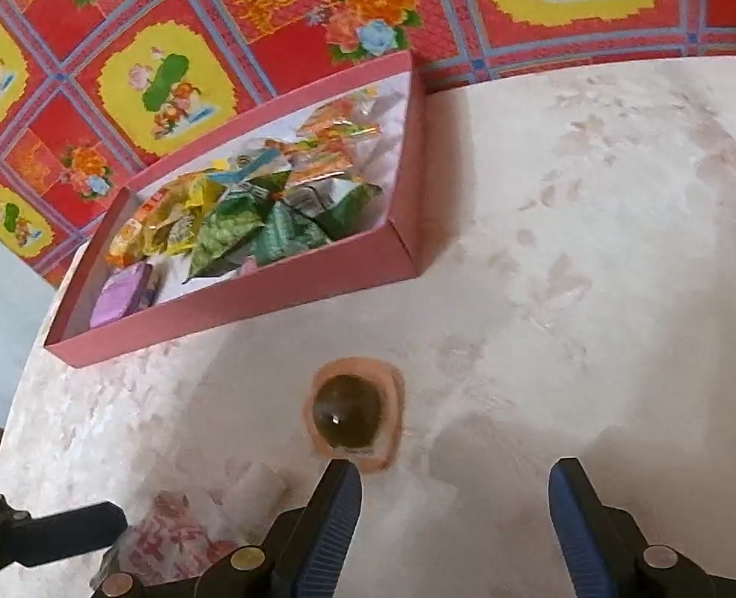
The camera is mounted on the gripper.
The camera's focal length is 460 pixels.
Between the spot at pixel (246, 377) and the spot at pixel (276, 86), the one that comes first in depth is the spot at pixel (246, 377).
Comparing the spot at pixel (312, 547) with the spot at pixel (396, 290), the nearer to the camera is the spot at pixel (312, 547).
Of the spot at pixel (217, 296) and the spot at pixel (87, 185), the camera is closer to the spot at pixel (217, 296).
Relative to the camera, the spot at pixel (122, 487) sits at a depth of 21 cm.
